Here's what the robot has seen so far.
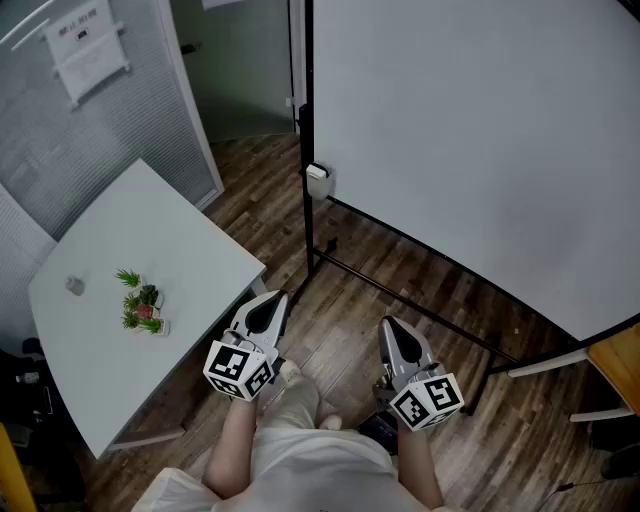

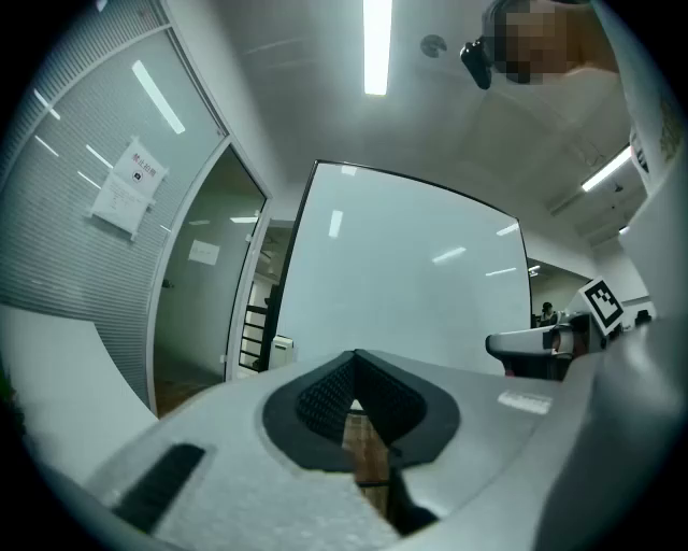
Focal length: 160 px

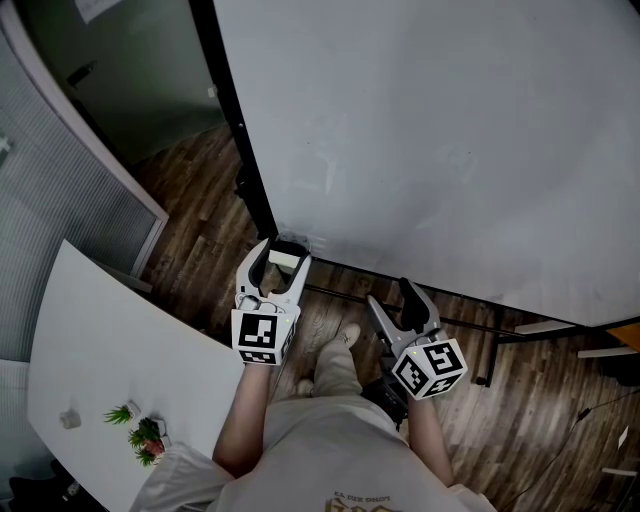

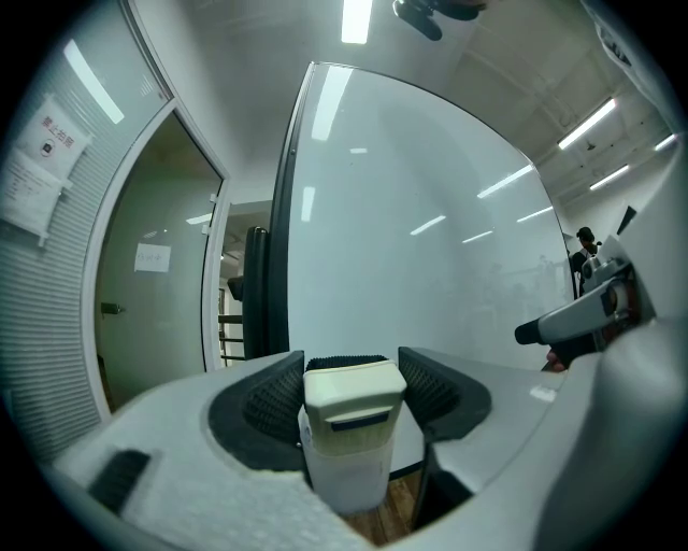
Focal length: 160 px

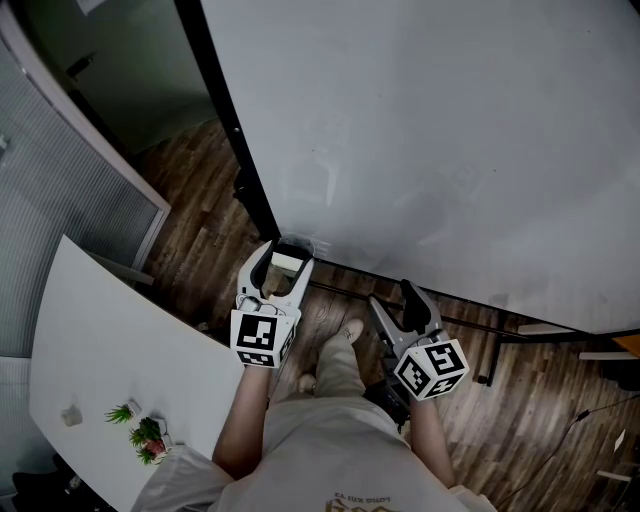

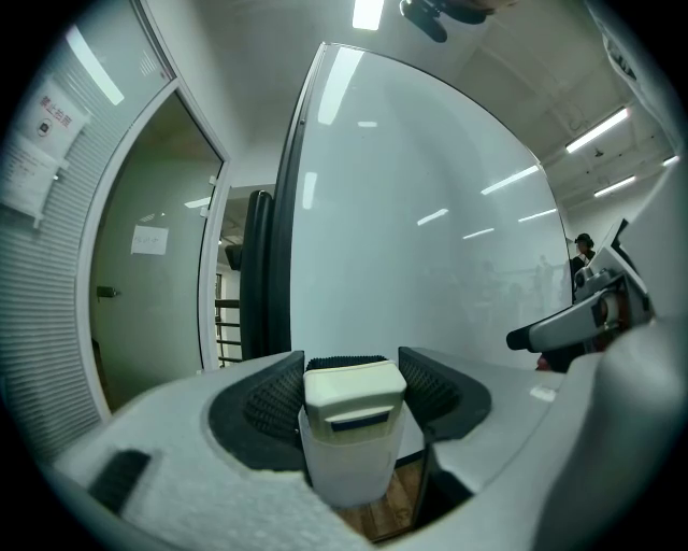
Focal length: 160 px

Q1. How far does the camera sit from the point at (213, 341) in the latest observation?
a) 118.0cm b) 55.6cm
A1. a)

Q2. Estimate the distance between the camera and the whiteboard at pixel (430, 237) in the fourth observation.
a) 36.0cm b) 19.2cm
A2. b)

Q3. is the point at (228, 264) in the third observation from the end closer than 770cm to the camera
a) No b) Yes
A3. b)

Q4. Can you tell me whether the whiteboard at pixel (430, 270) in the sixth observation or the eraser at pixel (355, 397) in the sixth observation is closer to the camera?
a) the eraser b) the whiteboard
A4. a)

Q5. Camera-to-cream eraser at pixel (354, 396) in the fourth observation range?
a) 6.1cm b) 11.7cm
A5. a)

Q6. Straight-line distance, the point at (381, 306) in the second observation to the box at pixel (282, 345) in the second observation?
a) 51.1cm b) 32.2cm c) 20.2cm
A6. b)

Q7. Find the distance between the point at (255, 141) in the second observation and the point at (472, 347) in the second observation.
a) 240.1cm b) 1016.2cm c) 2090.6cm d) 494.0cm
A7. a)

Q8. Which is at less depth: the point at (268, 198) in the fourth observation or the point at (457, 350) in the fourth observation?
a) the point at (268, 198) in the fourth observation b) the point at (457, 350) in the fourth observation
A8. b)

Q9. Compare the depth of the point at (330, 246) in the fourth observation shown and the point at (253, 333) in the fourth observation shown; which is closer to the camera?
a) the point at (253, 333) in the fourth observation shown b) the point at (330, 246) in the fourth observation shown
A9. a)

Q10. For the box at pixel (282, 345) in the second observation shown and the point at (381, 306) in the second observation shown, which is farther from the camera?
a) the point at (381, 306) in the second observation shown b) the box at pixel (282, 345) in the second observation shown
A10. a)

